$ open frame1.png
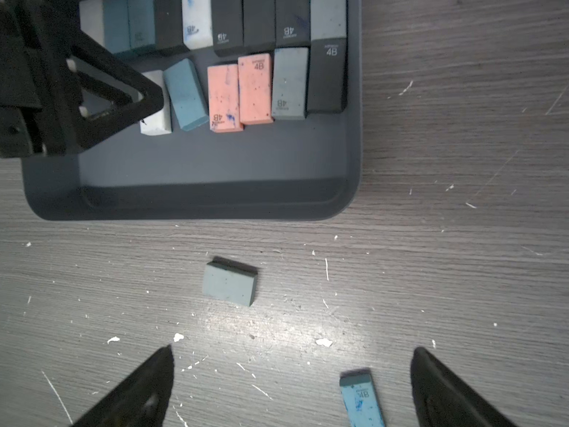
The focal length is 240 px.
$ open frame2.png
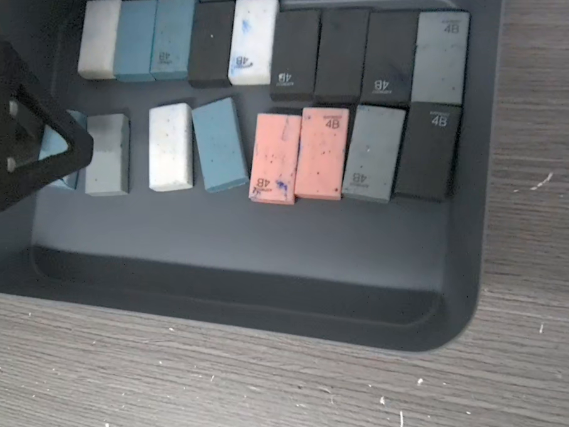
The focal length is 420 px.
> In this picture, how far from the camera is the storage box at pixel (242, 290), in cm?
24.3 centimeters
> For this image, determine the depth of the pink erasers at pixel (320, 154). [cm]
22.6 centimeters
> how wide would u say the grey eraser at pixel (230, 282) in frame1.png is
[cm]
2.8 centimeters
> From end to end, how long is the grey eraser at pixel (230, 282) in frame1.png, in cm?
4.6 centimeters
